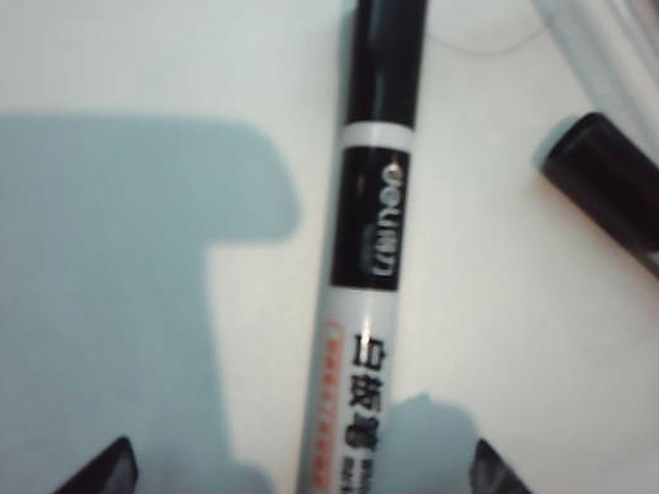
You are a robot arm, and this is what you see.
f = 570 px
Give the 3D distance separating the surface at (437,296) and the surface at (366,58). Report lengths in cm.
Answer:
5.3 cm
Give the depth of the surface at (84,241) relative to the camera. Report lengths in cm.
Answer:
11.8 cm
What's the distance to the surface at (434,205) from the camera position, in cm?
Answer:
12.6 cm
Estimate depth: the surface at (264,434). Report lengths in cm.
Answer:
12.0 cm
